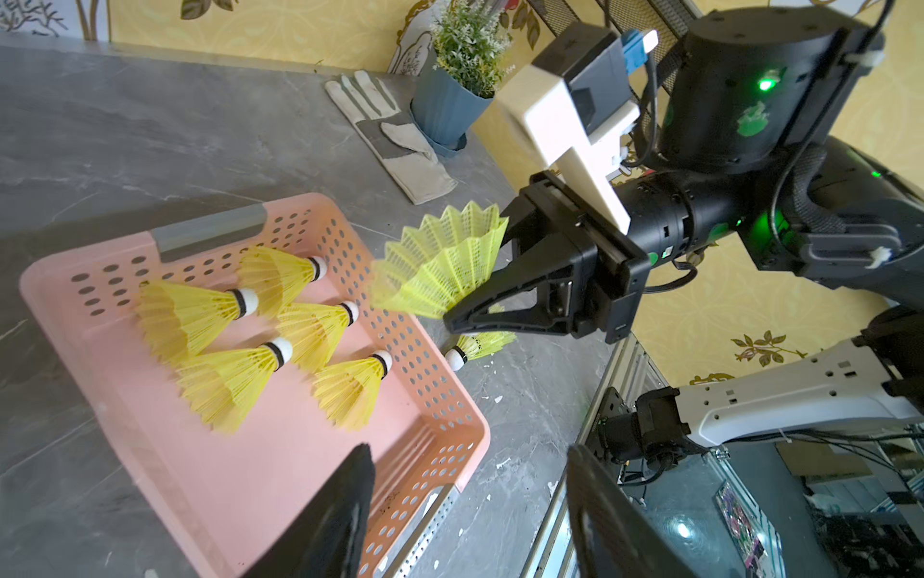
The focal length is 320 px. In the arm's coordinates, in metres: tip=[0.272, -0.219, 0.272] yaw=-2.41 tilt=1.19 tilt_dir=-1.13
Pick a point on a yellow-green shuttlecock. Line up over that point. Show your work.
Yellow-green shuttlecock: pixel (438, 266)
Going straight down, the gripper lands at: (282, 506)
Error right in the picture ≈ -0.004 m
Error up in the picture ≈ 0.078 m
Picture right, in the arm's axes = (cos(yaw), sin(yaw)) = (cos(-2.41), sin(-2.41)) = (-0.744, -0.668)
Picture up, in the arm's axes = (-sin(yaw), cos(yaw)) = (0.668, -0.744)
Move = error right · picture right + error up · picture up = -0.004 · (-0.744, -0.668) + 0.078 · (0.668, -0.744) = (0.055, -0.055) m
Goal = tip + move = (0.272, -0.219) + (0.055, -0.055) = (0.327, -0.274) m
Length of the move = √(0.055² + (-0.055)²) = 0.078 m
Lined up before the move (within 0.02 m)? 0.078 ≥ 0.02, so no
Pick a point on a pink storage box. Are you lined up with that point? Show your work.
Pink storage box: pixel (226, 488)
Going straight down, the gripper lands at: (282, 506)
Error right in the picture ≈ -0.044 m
Error up in the picture ≈ 0.010 m
Picture right, in the arm's axes = (cos(yaw), sin(yaw)) = (cos(-2.41), sin(-2.41)) = (-0.744, -0.668)
Picture up, in the arm's axes = (-sin(yaw), cos(yaw)) = (0.668, -0.744)
Move = error right · picture right + error up · picture up = -0.044 · (-0.744, -0.668) + 0.010 · (0.668, -0.744) = (0.039, 0.022) m
Goal = tip + move = (0.272, -0.219) + (0.039, 0.022) = (0.311, -0.197) m
Length of the move = √(0.039² + 0.022²) = 0.045 m
Lined up (within 0.02 m)? 0.045 ≥ 0.02, so no
